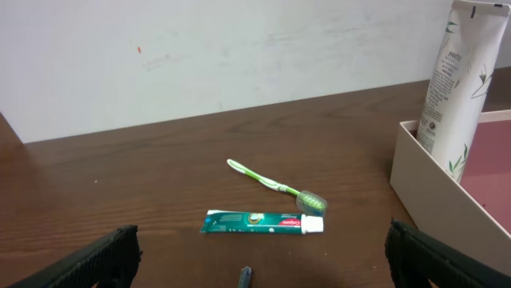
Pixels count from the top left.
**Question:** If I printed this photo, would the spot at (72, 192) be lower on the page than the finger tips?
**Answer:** no

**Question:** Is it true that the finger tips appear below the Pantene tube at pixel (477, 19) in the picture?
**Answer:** yes

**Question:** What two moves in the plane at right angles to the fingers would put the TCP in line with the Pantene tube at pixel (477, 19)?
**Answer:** right: 6.7 inches and up: 2.8 inches

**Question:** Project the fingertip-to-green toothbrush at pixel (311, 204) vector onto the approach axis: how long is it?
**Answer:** 6.8 inches

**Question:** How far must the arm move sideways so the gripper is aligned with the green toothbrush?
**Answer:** right: 2.5 inches

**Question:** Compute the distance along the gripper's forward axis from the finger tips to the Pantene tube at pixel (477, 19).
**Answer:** 5.9 inches

